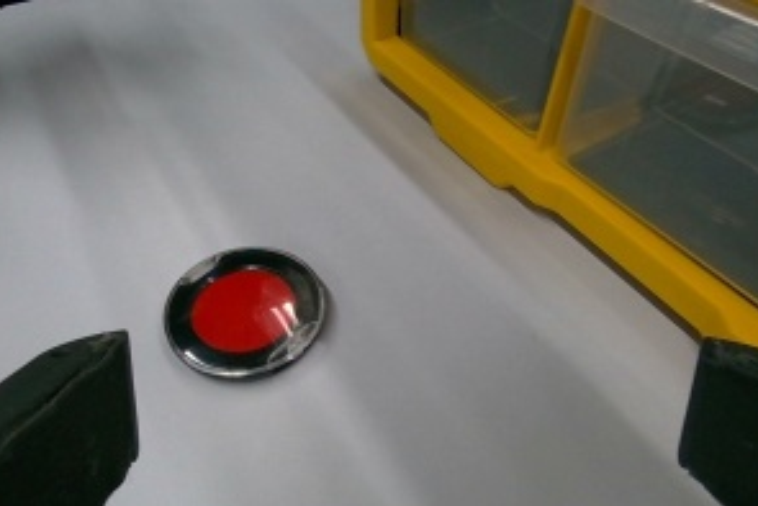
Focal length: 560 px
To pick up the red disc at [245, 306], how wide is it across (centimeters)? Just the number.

4.0

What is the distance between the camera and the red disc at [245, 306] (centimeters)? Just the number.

21.7

